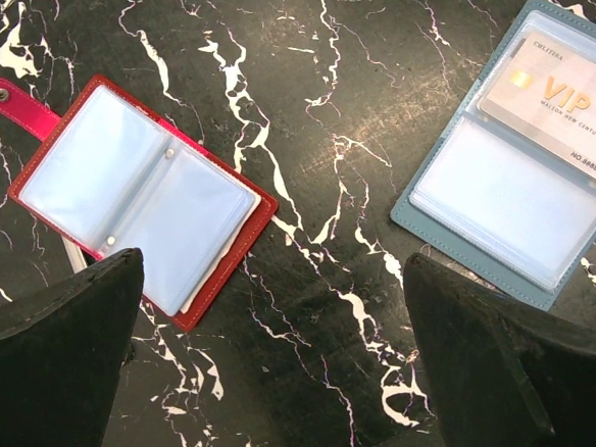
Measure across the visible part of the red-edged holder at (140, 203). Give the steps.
Real size ≈ 10.3 cm
Edges: (65, 237), (155, 113)
Size in the image = sqrt((155 - 65)^2 + (237 - 113)^2) = 153 px
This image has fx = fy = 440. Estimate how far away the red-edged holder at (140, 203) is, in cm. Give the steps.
Distance from the camera = focal length * real size / size in the image = 440 * 10.3 / 153 = 29.6 cm
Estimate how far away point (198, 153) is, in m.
0.289
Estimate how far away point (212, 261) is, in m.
0.279
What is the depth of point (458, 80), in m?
0.270
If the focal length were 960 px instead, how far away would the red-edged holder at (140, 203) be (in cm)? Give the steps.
Distance from the camera = focal length * real size / size in the image = 960 * 10.3 / 153 = 64.6 cm
